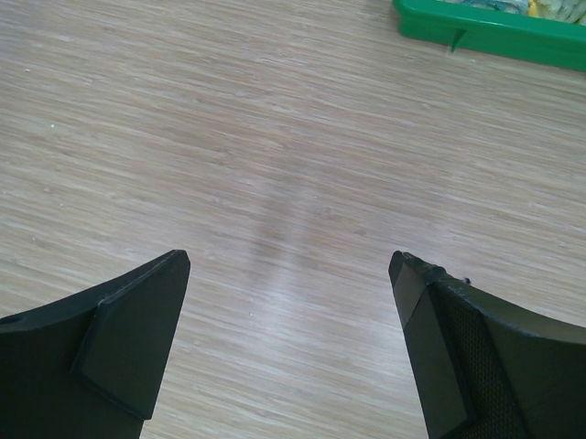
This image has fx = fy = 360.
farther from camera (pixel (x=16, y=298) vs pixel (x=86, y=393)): Pixel (x=16, y=298)
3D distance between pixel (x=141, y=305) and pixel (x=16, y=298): 0.32 m
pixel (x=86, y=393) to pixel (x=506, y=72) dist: 0.37 m
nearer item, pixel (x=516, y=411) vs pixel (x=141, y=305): Pixel (x=516, y=411)
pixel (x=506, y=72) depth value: 0.31 m
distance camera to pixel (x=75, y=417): 0.08 m
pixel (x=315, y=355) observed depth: 0.32 m
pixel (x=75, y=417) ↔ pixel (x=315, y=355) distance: 0.26 m
